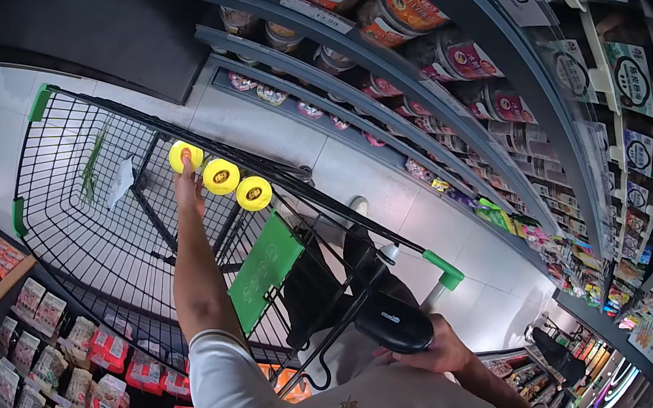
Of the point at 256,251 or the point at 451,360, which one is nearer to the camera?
the point at 451,360

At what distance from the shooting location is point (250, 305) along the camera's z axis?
1.773 feet

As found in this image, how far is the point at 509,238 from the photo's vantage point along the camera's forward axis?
1721mm

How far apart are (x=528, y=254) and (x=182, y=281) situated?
275.5 cm

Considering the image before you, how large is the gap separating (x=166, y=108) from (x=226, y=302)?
0.961m

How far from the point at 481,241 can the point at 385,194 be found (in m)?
0.939

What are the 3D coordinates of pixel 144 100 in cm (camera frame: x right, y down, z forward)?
(-79.4, -48.0, 86.2)

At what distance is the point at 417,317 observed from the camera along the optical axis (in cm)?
28.0

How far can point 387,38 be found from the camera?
279 mm

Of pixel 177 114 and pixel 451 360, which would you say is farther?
pixel 177 114

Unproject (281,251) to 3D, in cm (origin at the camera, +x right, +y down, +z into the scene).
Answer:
(-9.5, 9.8, 52.9)

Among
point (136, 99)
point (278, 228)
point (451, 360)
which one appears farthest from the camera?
point (136, 99)

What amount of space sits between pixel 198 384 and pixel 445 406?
10.69 inches

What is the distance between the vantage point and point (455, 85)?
13.76 inches

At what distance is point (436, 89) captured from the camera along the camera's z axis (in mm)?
344

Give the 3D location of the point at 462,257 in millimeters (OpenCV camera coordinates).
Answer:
(1007, 376, 1679)

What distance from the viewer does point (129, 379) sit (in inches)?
28.18

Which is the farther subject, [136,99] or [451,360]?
[136,99]

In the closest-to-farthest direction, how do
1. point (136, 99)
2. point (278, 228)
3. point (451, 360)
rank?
1. point (451, 360)
2. point (278, 228)
3. point (136, 99)

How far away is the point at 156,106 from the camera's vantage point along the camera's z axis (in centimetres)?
87.5

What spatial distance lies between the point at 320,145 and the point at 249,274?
0.748 meters

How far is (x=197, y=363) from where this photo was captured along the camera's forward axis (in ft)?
0.725

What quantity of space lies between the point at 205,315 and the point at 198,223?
0.223 meters
